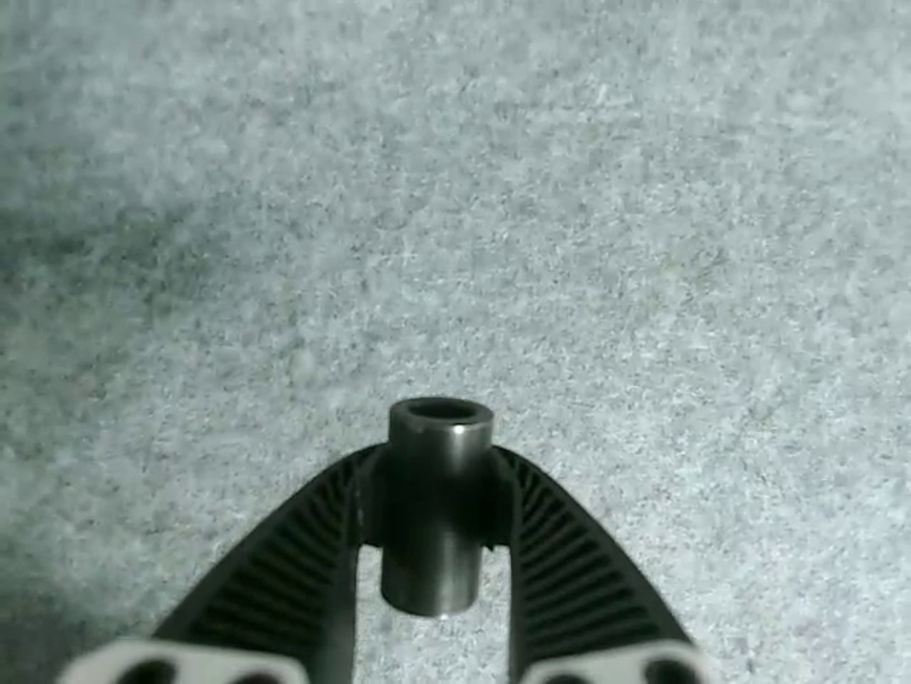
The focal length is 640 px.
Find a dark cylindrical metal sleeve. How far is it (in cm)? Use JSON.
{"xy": [434, 513], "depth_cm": 11.8}
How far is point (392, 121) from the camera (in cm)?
22.2
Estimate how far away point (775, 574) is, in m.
0.262
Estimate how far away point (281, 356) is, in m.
0.219
